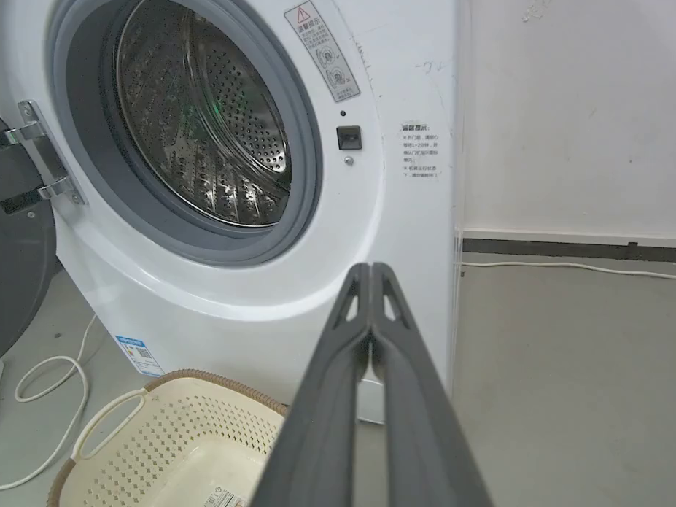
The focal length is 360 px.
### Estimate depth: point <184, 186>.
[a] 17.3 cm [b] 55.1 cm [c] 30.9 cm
[b] 55.1 cm

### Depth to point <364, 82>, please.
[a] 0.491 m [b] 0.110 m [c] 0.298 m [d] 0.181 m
[c] 0.298 m

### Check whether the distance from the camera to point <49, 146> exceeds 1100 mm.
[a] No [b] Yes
[a] No

